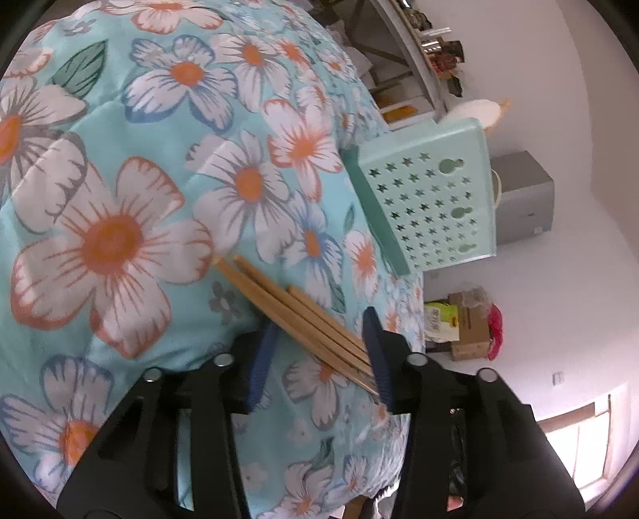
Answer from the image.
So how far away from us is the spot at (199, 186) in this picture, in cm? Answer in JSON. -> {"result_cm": 8.5}
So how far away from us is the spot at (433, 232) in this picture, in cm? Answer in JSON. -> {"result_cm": 25.3}
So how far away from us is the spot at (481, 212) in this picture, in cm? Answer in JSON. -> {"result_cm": 21.6}
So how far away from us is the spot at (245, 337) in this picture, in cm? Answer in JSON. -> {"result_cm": 8.9}
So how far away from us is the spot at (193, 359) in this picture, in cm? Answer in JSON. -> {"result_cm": 7.2}
